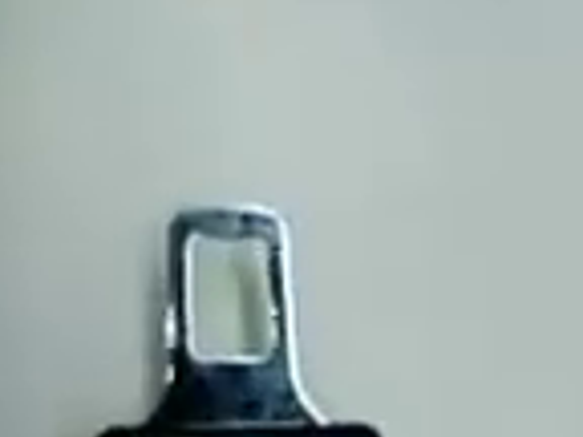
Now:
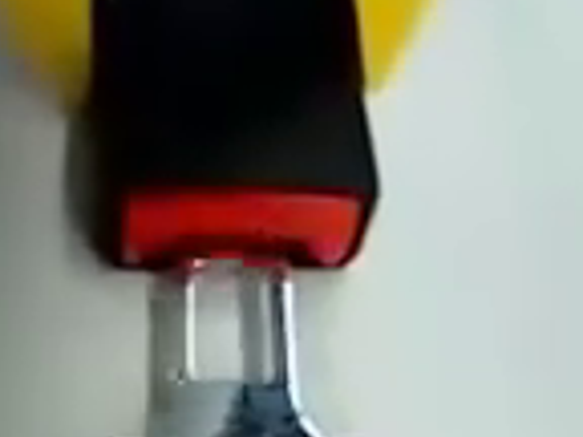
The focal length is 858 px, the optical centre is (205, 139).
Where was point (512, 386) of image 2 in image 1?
out of view
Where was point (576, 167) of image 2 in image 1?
out of view
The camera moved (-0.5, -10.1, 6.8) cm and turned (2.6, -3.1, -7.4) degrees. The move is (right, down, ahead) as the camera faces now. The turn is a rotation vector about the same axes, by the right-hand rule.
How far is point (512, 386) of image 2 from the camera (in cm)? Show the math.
Match in image 1: out of view, so can't triangulate
Estimated depth ≈ 15.7 cm
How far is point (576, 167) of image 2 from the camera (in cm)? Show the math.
Match in image 1: out of view, so can't triangulate
Estimated depth ≈ 18.8 cm
